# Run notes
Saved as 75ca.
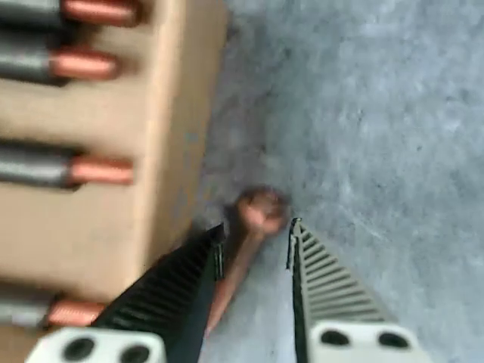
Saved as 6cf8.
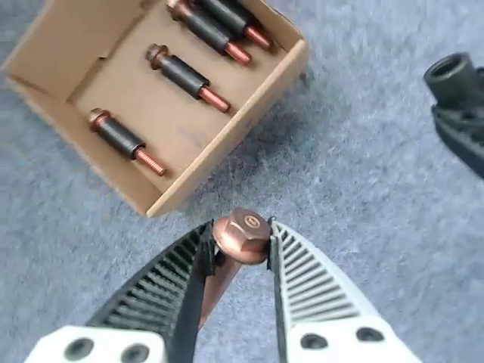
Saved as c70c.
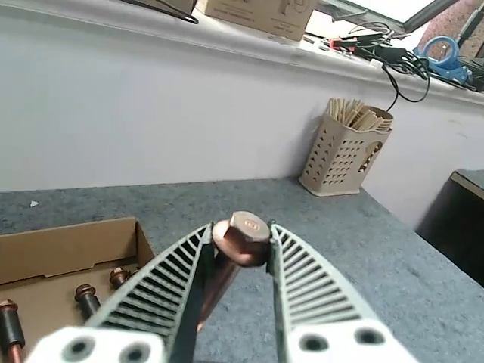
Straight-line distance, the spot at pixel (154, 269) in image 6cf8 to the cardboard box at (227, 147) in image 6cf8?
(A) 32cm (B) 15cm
(B) 15cm
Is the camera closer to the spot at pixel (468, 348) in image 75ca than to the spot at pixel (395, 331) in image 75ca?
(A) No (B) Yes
(A) No
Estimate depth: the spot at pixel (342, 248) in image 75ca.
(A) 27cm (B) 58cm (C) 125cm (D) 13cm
(D) 13cm
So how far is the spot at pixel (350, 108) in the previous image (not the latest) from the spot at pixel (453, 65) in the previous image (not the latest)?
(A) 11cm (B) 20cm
(A) 11cm
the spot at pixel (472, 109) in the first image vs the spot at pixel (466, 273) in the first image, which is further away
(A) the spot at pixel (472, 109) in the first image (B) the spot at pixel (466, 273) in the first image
(B) the spot at pixel (466, 273) in the first image
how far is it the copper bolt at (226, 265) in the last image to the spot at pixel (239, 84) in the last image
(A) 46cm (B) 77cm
(A) 46cm
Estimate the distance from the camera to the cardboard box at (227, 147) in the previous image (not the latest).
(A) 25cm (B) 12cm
(A) 25cm
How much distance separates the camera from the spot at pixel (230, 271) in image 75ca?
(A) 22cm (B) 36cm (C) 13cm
(C) 13cm
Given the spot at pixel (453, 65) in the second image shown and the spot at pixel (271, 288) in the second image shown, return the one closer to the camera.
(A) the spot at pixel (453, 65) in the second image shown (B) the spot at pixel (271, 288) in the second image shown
(A) the spot at pixel (453, 65) in the second image shown
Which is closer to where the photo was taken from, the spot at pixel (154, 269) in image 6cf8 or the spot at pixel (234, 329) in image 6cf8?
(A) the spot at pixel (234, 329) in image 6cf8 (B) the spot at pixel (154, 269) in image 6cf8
(B) the spot at pixel (154, 269) in image 6cf8
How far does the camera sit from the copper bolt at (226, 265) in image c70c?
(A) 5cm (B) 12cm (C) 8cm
(B) 12cm
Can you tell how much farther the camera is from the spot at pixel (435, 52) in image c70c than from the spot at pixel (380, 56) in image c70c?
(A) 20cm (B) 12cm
(A) 20cm
